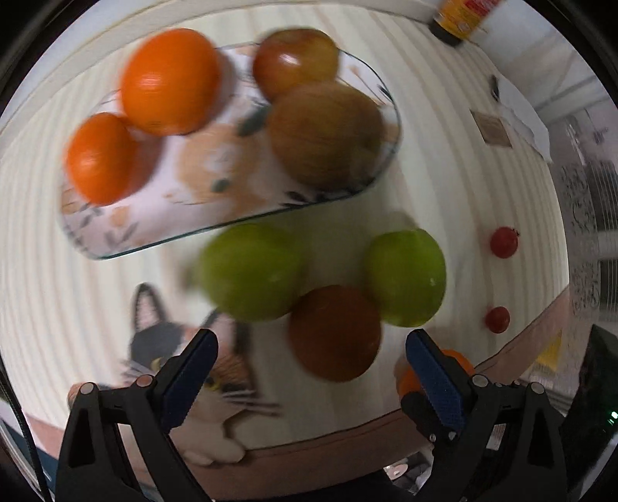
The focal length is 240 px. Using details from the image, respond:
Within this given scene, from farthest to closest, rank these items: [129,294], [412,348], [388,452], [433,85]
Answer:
[433,85] > [388,452] > [129,294] > [412,348]

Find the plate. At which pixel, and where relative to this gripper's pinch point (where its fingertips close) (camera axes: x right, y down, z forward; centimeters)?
(128, 243), offset (-12.0, -4.7, -0.9)

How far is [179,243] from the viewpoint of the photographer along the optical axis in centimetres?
14.6

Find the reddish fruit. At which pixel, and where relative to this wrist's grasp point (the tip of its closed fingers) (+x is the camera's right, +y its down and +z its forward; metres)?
[335, 332], offset (0.012, -0.001, -0.021)

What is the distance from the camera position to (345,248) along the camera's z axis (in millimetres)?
162

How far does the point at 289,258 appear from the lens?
113 millimetres

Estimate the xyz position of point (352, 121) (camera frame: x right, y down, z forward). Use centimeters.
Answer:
(1.9, -6.4, 9.4)

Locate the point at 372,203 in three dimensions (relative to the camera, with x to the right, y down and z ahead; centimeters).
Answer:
(4.5, -4.3, 16.7)

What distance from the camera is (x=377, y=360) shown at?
6.41 inches

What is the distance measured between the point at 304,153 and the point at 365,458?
244 mm

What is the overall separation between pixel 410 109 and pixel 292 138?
0.519ft

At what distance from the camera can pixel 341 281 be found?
0.16m

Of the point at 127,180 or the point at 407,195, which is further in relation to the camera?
the point at 407,195

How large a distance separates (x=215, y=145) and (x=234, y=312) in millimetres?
117

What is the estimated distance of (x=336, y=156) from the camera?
0.325ft

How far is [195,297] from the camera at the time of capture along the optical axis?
0.481 ft

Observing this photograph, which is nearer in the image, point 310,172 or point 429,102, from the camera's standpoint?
point 310,172

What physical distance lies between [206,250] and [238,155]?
3.00 inches

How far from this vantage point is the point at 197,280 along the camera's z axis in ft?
0.48
